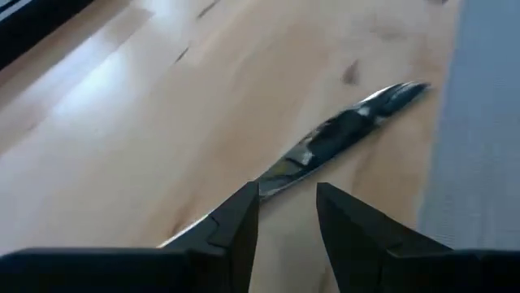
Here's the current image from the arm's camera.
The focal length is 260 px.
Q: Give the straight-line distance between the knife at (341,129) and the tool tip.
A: 1.9 in
